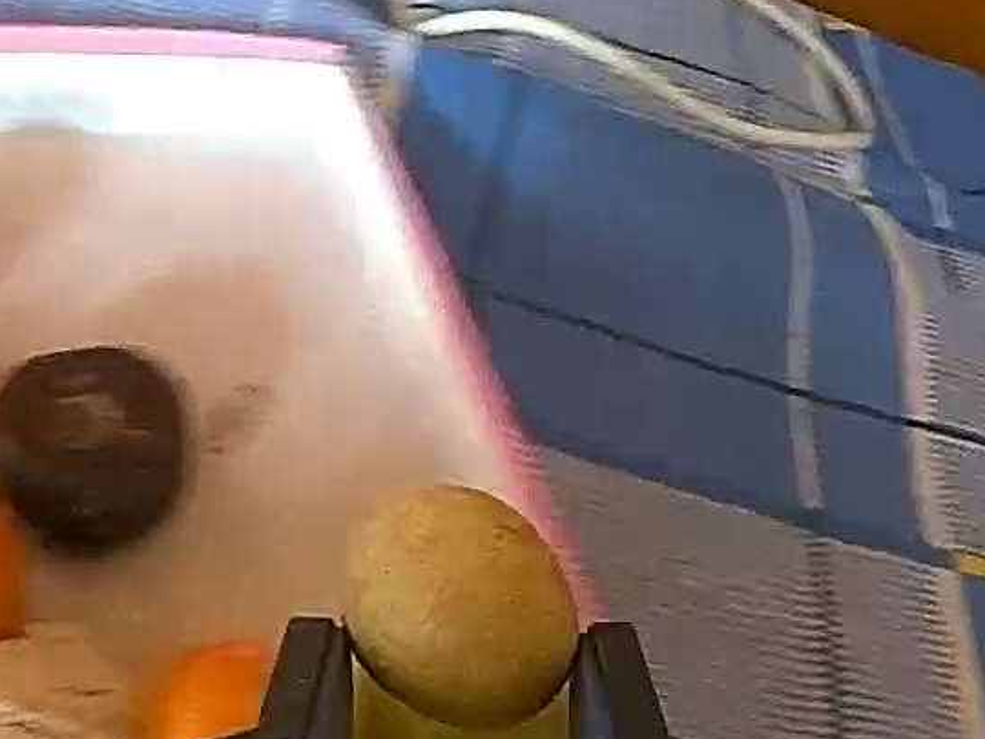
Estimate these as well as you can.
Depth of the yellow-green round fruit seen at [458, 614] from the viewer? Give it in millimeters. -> The z-distance from the camera to the yellow-green round fruit seen at [458, 614] is 112 mm.
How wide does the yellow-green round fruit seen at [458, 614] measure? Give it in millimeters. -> The yellow-green round fruit seen at [458, 614] has a width of 24 mm.
